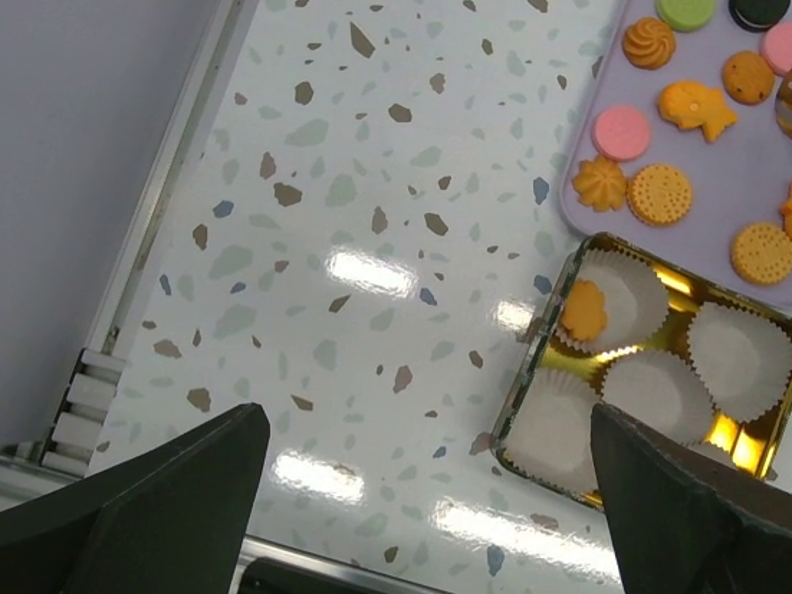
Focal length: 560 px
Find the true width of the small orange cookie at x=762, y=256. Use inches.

1.9 inches.

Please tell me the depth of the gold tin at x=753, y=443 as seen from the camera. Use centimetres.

38.0 centimetres.

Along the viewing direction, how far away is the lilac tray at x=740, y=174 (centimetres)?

43.7 centimetres.

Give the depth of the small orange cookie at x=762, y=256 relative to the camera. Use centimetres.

42.0 centimetres.

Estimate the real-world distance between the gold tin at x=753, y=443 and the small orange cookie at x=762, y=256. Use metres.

0.141 metres.

